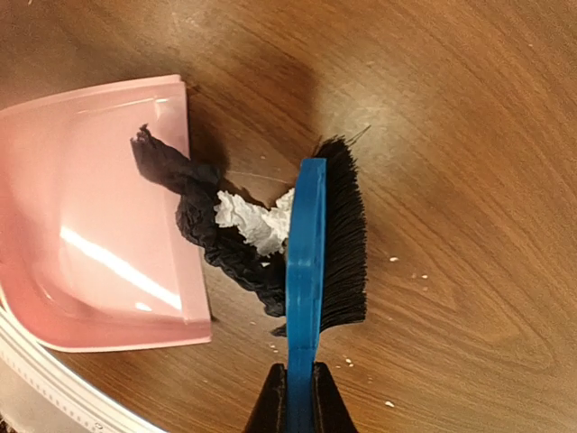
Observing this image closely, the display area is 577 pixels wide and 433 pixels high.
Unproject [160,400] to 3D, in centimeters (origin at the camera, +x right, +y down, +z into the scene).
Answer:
(-11.5, 16.0, 21.3)

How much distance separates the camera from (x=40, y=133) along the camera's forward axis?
0.142 meters

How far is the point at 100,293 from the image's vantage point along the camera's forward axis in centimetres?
16.7

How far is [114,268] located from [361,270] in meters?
0.144

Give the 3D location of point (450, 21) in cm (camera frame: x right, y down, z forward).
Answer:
(7.3, -8.9, 10.9)

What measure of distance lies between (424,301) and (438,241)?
0.037m

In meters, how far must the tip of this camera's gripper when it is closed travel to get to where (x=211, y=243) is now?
0.076

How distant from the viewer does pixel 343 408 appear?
0.217ft

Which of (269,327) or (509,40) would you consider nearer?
(509,40)

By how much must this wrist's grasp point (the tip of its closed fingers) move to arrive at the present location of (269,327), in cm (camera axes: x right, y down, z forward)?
(-1.6, 1.2, 7.9)

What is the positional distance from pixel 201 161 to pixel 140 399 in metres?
0.225

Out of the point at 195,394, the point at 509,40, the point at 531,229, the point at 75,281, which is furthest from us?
the point at 195,394

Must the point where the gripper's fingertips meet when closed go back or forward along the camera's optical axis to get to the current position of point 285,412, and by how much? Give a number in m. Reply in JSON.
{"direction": "back", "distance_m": 0.021}

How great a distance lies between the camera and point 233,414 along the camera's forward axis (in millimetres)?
206

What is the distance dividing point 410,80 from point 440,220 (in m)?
0.069

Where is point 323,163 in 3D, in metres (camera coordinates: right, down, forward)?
(0.010, -0.018, 0.104)

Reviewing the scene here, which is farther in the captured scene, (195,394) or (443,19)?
(195,394)

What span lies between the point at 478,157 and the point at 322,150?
0.077 meters

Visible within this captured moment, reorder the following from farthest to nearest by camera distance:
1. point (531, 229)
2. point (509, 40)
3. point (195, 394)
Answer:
1. point (195, 394)
2. point (531, 229)
3. point (509, 40)

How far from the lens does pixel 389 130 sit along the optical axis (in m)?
0.129

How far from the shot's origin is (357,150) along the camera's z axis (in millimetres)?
134

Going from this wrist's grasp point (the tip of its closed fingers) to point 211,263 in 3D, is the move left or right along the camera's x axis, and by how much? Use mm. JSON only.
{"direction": "left", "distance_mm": 42}

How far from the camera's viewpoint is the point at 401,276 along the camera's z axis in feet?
0.500

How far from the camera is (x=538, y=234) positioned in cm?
13.7

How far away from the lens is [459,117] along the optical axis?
0.124m

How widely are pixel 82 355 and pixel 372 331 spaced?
0.805 ft

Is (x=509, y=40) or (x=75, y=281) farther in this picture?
(x=75, y=281)
